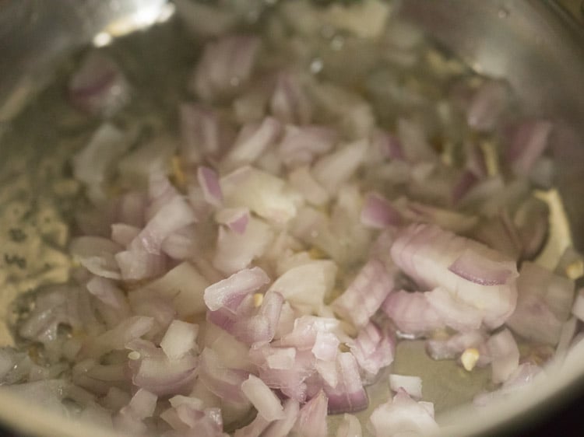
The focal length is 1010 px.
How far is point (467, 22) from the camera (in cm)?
22.0
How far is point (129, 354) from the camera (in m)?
0.178
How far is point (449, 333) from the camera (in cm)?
18.5
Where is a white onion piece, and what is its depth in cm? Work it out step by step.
Pixel: (434, 271)
Edge pixels: (399, 235), (514, 305)
Size in the image = √((514 - 399)² + (305 - 235)²) = 135 px
Physical size ≈ 2.4 cm
Depth = focal length · physical size / size in the image = 1010 · 2.4 / 135 = 18.0 cm
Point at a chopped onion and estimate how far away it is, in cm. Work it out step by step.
Pixel: (365, 294)
Edge pixels: (346, 319), (384, 266)
Size in the image = √((384 - 346)² + (319 - 266)²) = 65 px
Physical size ≈ 1.2 cm
Depth = focal length · physical size / size in the image = 1010 · 1.2 / 65 = 18.6 cm
